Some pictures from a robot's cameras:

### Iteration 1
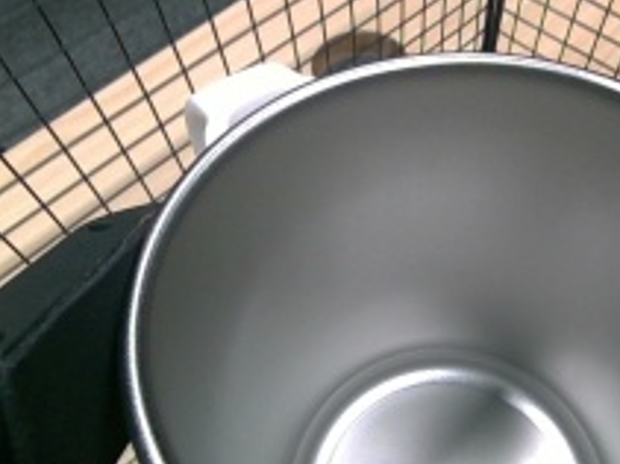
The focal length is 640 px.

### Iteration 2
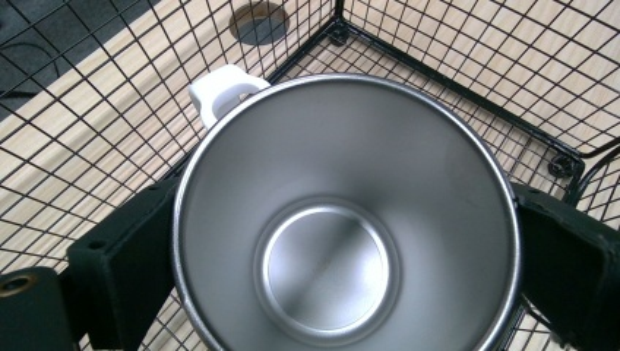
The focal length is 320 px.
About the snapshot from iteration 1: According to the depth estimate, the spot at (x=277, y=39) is 13.8 inches from the camera.
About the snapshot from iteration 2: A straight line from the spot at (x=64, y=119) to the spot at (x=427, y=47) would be 10.6 inches long.
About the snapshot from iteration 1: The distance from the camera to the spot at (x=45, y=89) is 49.2 inches.
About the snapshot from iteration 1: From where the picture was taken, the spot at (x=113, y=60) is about 49.0 inches away.
